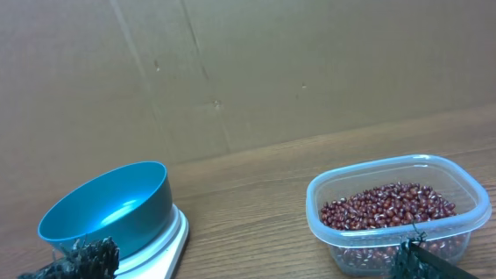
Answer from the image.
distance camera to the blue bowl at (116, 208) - 44 cm.
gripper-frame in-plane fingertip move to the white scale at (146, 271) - Left 14 cm and down 21 cm.
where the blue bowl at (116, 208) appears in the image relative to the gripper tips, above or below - Above.
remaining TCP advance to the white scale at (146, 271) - 18 cm.
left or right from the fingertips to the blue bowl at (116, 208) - Left.
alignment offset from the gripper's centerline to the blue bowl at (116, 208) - Left 22 cm and down 19 cm.
